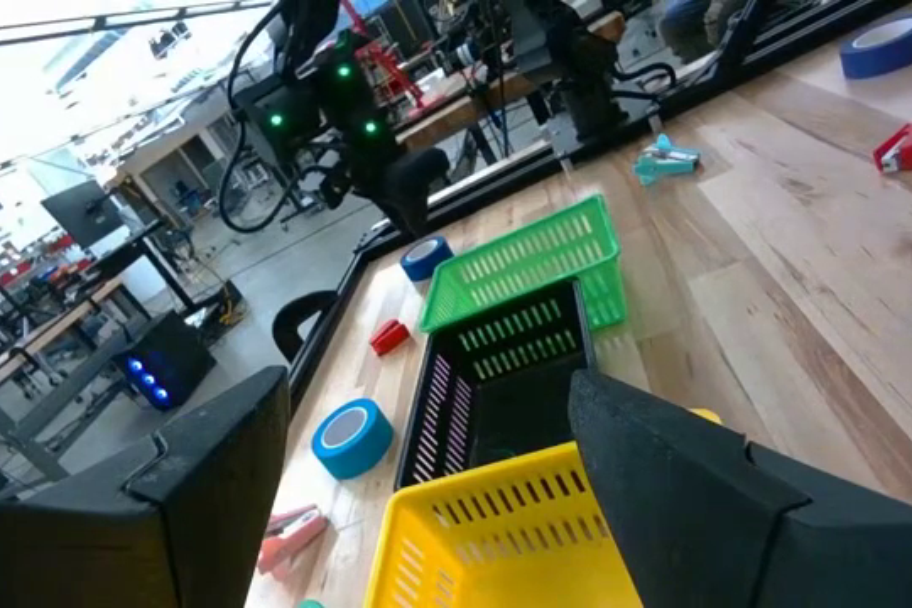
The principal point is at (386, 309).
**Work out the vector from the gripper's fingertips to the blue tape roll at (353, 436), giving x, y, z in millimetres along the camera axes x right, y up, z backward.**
-34, -76, -299

